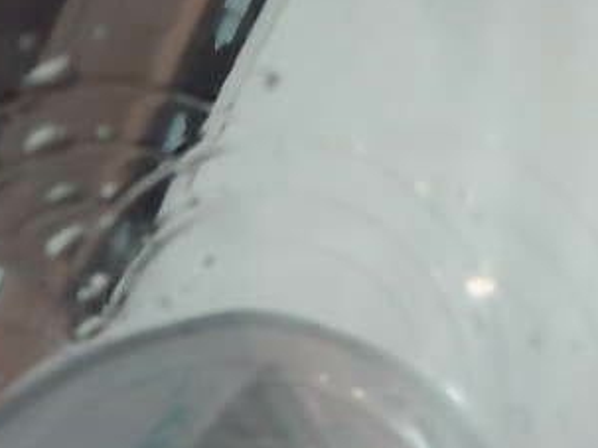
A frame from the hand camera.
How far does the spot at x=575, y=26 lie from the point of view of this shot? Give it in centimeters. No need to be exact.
~28cm
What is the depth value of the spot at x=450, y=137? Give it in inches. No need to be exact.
~12in
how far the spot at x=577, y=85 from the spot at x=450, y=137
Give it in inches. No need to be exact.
~2in
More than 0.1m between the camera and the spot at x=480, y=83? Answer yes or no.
Yes
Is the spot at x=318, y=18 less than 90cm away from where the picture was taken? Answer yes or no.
Yes
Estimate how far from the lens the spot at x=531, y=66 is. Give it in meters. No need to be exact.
~0.29m
